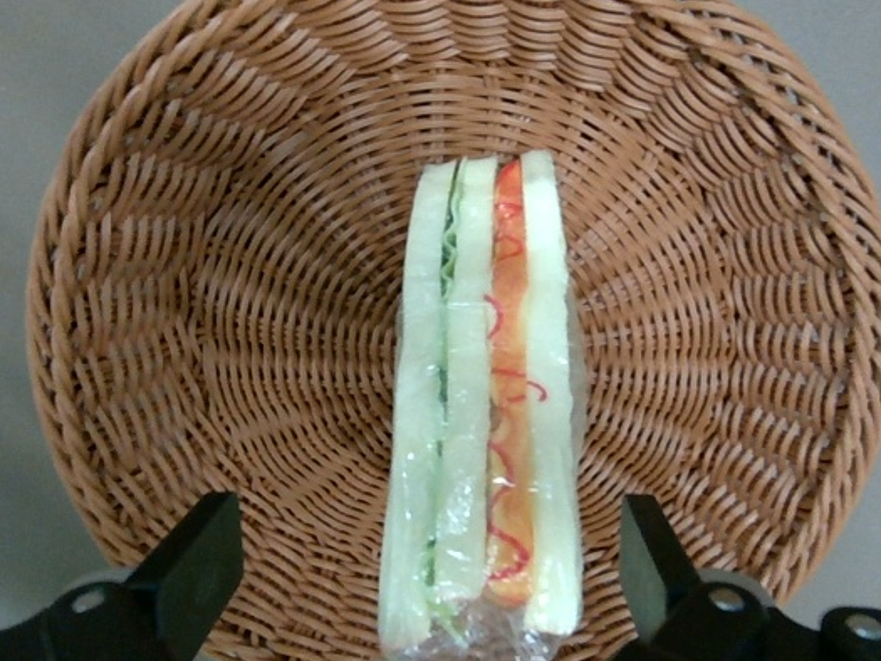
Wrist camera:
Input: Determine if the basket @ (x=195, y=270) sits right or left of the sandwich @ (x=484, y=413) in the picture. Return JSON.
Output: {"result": "left"}
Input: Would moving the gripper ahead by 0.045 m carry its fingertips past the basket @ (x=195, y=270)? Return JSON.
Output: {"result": false}
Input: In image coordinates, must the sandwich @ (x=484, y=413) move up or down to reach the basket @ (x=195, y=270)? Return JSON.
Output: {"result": "up"}
